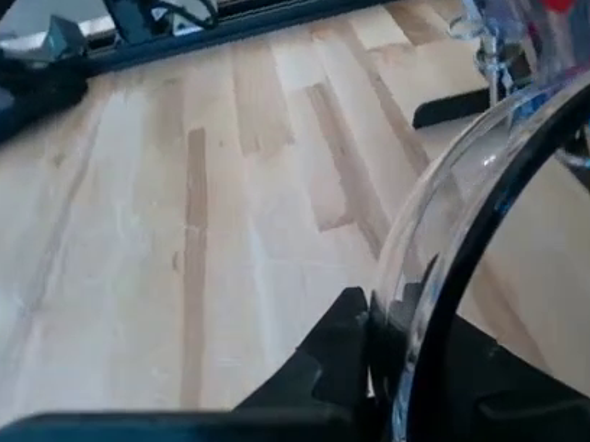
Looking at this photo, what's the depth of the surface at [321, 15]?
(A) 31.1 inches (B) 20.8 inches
(B) 20.8 inches

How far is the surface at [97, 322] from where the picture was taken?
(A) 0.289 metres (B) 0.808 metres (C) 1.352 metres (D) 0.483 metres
(A) 0.289 metres

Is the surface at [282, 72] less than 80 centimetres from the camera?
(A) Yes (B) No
(A) Yes

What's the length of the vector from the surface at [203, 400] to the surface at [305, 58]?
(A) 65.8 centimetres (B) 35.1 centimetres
(B) 35.1 centimetres

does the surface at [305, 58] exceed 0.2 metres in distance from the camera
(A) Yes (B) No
(A) Yes

